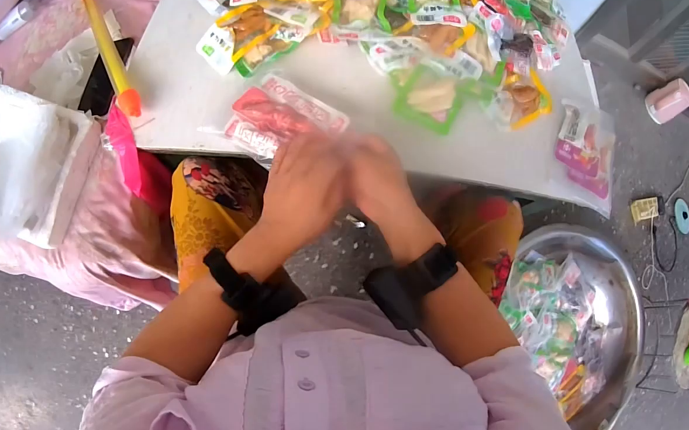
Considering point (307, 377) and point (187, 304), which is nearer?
point (307, 377)

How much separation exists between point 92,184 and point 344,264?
0.62 meters

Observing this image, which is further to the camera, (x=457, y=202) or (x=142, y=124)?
(x=457, y=202)

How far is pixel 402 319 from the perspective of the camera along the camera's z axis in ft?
1.16

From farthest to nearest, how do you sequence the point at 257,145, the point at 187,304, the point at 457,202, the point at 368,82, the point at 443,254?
the point at 457,202, the point at 368,82, the point at 257,145, the point at 443,254, the point at 187,304

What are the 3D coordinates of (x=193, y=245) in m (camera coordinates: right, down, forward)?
(-0.195, 0.038, 0.434)

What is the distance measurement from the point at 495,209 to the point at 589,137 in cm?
22.4

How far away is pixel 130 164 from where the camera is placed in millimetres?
423

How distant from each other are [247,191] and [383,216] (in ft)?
0.78

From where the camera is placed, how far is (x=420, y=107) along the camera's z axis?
45.8 centimetres

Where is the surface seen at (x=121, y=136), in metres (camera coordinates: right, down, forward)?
(-0.311, -0.117, 0.426)

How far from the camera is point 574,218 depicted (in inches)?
39.87

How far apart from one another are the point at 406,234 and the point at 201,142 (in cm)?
28.6

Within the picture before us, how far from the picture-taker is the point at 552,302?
2.784ft

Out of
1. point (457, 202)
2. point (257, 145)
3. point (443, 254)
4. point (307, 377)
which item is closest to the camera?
point (307, 377)

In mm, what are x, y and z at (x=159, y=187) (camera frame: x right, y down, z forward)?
(-317, -52, 556)

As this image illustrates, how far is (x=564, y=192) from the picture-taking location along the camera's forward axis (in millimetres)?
471

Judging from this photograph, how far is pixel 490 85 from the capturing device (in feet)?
1.55

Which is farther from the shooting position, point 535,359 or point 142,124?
point 535,359

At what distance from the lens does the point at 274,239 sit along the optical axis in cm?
34.4

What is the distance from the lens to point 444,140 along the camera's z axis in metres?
0.46

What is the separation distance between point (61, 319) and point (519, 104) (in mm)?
1229

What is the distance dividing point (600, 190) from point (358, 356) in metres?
0.46
